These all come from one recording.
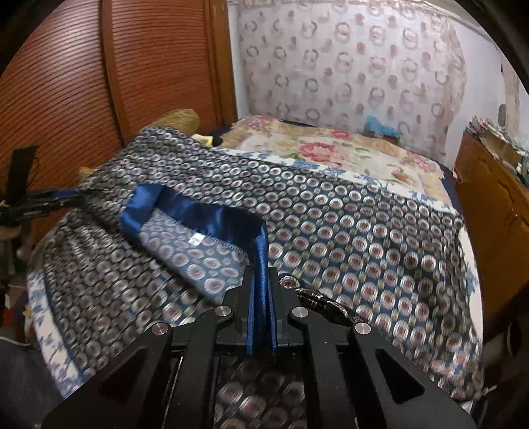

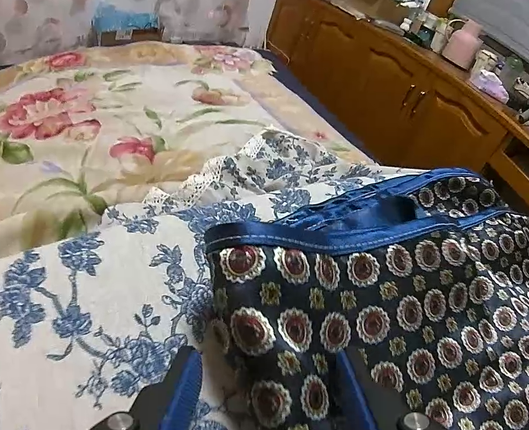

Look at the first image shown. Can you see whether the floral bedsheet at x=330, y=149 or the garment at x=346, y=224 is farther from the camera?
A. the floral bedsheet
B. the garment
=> A. the floral bedsheet
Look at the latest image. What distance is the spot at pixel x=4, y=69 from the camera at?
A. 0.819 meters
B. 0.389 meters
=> A. 0.819 meters
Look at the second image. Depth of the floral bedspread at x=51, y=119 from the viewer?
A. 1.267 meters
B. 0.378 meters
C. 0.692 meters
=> C. 0.692 meters
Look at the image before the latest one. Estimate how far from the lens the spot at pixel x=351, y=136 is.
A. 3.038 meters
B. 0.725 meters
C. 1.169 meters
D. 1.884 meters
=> C. 1.169 meters
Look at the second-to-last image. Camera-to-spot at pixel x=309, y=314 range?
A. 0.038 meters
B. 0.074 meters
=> B. 0.074 meters
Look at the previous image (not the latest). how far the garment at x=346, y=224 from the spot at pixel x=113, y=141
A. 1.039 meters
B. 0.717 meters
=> A. 1.039 meters
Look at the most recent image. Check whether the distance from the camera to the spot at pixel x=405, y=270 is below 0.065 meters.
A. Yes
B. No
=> B. No
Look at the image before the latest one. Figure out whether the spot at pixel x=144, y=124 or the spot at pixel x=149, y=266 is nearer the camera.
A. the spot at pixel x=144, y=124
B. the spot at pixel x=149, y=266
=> B. the spot at pixel x=149, y=266
